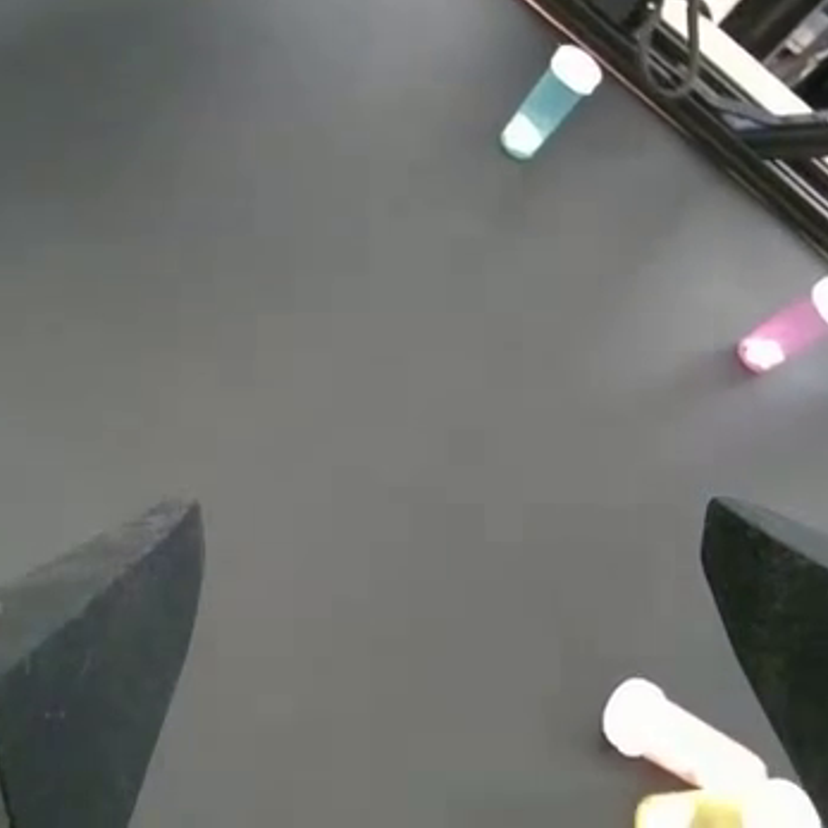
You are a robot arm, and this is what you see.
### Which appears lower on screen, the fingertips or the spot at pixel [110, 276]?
the fingertips

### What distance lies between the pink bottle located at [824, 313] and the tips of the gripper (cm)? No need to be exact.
around 39 centimetres

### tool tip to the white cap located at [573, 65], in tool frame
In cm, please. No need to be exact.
right 10 centimetres, up 9 centimetres and forward 36 centimetres

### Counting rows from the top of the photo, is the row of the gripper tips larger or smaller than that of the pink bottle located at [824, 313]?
larger

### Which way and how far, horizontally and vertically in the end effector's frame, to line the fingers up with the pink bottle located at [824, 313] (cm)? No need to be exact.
right 23 centimetres and down 4 centimetres

